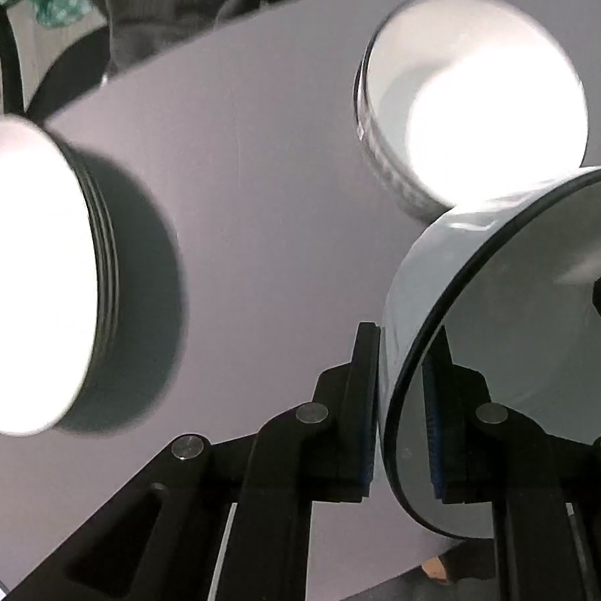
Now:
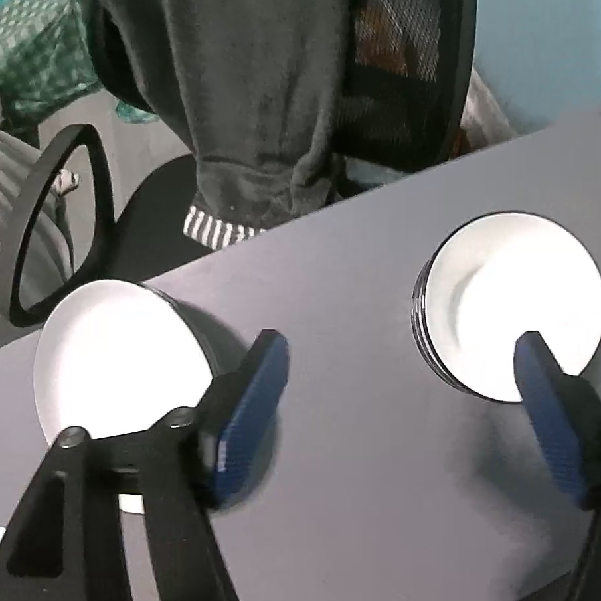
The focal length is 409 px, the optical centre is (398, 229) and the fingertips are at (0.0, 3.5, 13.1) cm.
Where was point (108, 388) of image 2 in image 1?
out of view
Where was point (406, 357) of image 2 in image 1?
[346, 183]
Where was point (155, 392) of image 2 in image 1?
[38, 266]
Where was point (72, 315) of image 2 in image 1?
out of view
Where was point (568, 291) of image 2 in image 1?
[541, 95]
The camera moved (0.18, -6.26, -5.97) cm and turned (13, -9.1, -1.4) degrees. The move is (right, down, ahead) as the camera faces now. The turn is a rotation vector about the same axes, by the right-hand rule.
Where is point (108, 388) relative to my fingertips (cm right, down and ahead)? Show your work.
In image 1: out of view, so can't triangulate
Depth: about 22.9 cm
Right of the camera: about -21.5 cm
Down from the camera: about 11.8 cm
Offset = (right, down, depth) - fingertips = (-21.5, 11.8, 22.9) - (0.0, 3.5, 13.1) = (-21.5, 8.3, 9.8) cm
Between the fingers? no
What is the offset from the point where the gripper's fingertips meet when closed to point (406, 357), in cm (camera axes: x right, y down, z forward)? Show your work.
In image 1: (346, 183)
Lens distortion: small
Without the rotation = (346, 183) rotated by (-13, 9.1, 1.4) degrees = (412, 276)
Shift in y = 276 - 357 = -81 px
Pixels from centre = 276 - 229 = 47 px
Depth = (focal length * move down - pixels from centre * move ahead) / shift = (409 * (-6.26) - 47 * (-5.97)) / (-81) = (-2560.34 - (-280.59)) / (-81) = -2279.75 / (-81) = 28.1 cm
Right of the camera: about 0.5 cm
Down from the camera: about 9.1 cm
Offset = (right, down, depth) - fingertips = (0.5, 9.1, 28.1) - (0.0, 3.5, 13.1) = (0.5, 5.6, 15.0) cm
Between the fingers? no
